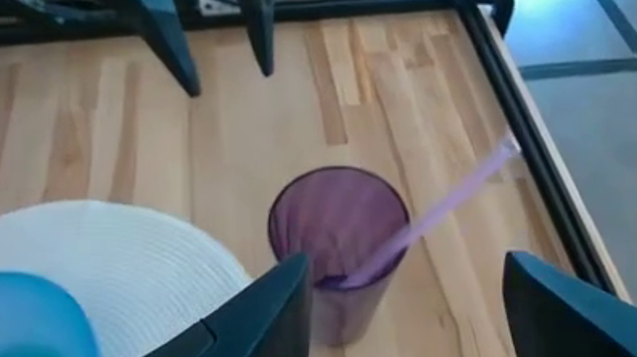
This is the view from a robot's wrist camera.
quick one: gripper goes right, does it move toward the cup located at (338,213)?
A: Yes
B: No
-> B
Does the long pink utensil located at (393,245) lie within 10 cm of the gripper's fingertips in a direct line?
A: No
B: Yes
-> A
